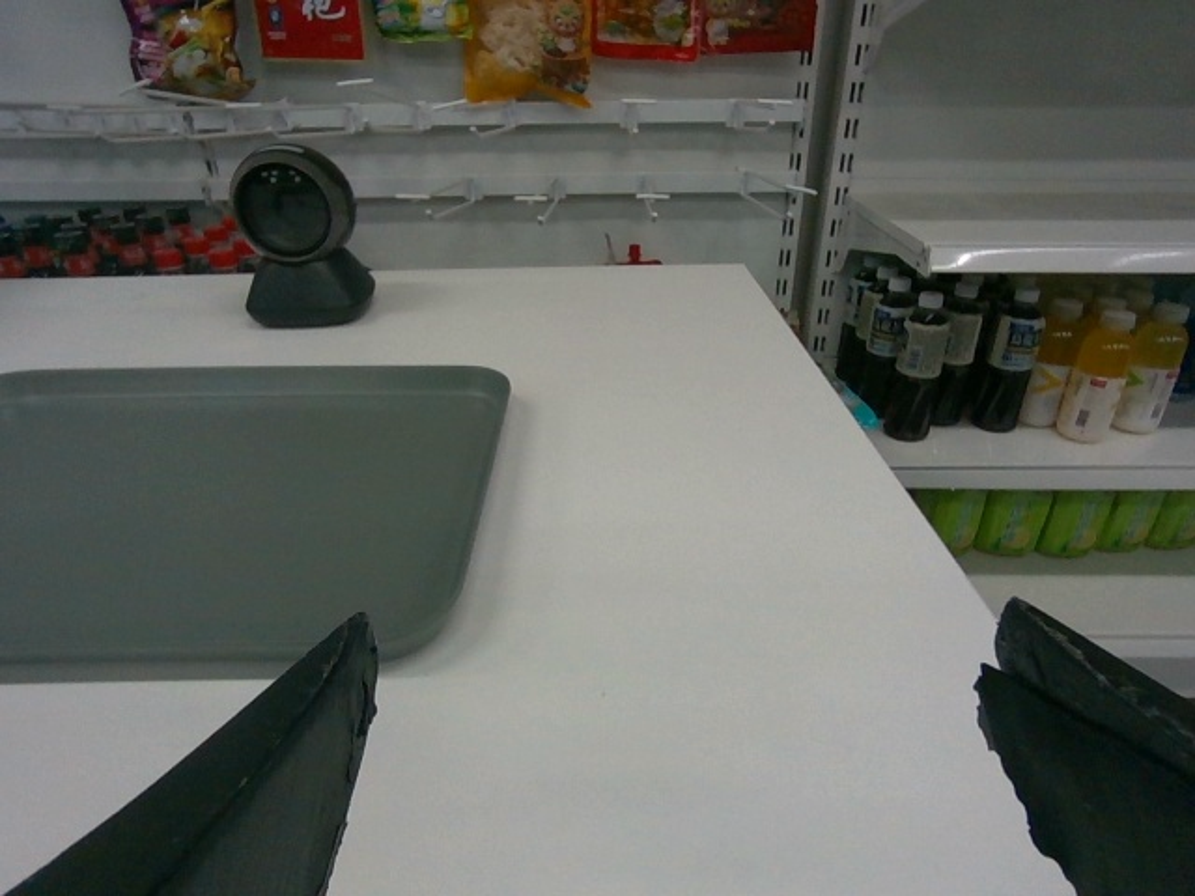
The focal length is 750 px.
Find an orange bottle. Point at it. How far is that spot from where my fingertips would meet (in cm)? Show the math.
Where the fingertips would meet: at (676, 629), depth ≈ 10.1 cm
Orange bottle: at (1102, 364), depth ≈ 101.8 cm
Ahead = object depth − fingertip depth = 101.8 − 10.1 = 91.7 cm
Right of the fingertips ≈ 66.4 cm
Down from the fingertips ≈ -15.2 cm
Distance = √(ahead² + right² + down²) = √(91.7² + 66.4² + (-15.2)²) = 114.2 cm
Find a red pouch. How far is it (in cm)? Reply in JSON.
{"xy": [777, 36], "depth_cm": 102.6}
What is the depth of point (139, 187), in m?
1.150
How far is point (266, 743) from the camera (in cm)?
7.3
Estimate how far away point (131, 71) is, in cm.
106.5
